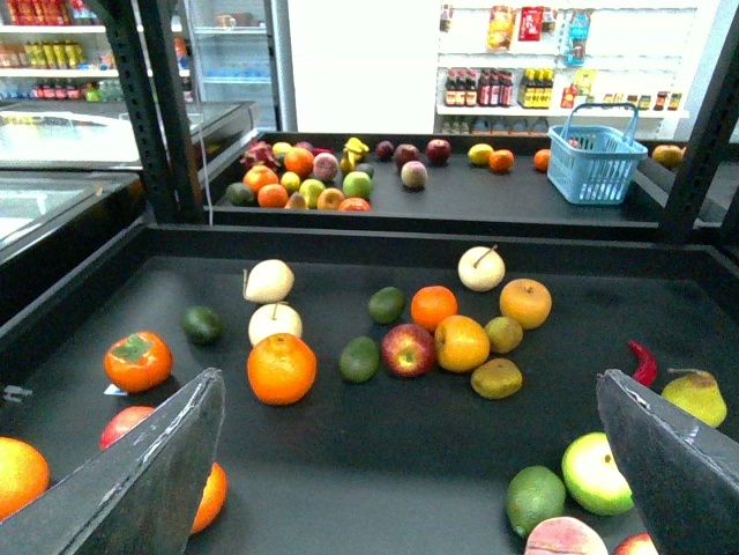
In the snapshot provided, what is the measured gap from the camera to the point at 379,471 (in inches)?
22.39

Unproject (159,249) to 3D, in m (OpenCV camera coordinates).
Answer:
(-0.485, -0.078, 1.058)

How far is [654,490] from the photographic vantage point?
82 millimetres

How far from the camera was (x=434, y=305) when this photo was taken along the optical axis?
0.787 metres

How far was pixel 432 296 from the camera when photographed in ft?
2.619

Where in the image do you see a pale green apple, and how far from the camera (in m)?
(601, 472), 0.500 m

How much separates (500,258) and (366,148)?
117.3 cm

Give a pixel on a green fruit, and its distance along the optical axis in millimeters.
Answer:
[534, 498], 488 millimeters

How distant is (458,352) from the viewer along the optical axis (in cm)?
69.2

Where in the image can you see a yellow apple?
(525, 303)

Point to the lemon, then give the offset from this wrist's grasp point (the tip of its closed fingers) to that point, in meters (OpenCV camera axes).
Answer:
(480, 154), offset (0.478, -0.585, 1.907)

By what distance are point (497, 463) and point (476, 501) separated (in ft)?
0.210

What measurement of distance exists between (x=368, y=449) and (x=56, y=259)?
26.59 inches

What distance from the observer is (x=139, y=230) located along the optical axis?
1014 mm

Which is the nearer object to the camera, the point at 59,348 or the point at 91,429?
the point at 91,429

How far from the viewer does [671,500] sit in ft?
0.256

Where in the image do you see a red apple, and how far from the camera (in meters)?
(407, 350), 0.686 meters

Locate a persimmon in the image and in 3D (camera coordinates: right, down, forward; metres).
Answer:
(136, 362), at (-0.330, 0.112, 0.647)

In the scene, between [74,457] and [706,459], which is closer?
[706,459]

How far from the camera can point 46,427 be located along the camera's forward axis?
24.62 inches

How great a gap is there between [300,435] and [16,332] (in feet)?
1.524

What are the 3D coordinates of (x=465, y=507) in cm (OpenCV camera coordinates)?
(11.1, 25.8, 52.7)

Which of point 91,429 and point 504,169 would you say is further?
point 504,169
